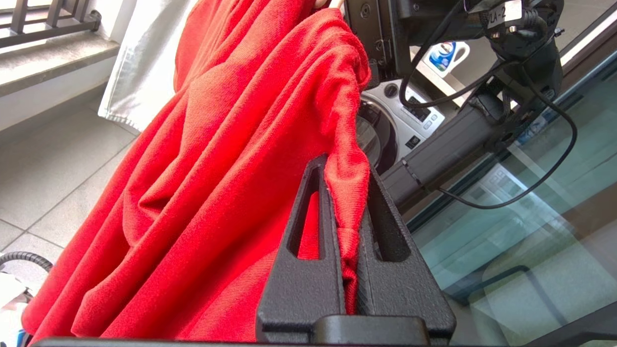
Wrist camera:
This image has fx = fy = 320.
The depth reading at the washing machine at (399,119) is 56.0 inches.
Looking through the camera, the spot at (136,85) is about 31.1 inches away.
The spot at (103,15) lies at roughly 47.2 inches from the camera.
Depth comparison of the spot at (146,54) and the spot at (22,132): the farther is the spot at (22,132).
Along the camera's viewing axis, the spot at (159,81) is 30.9 inches out.
